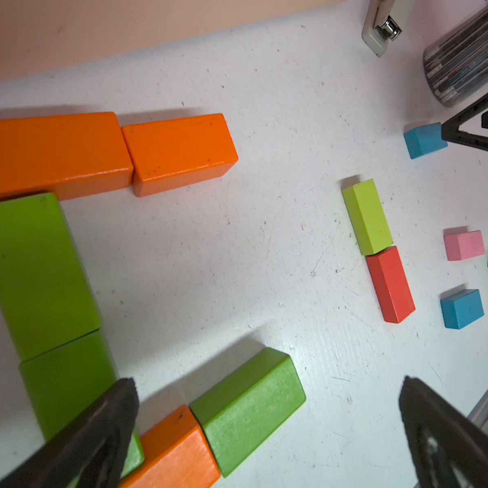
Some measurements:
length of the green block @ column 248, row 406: 0.06 m
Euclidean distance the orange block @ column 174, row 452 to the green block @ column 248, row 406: 0.04 m
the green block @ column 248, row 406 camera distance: 0.15 m
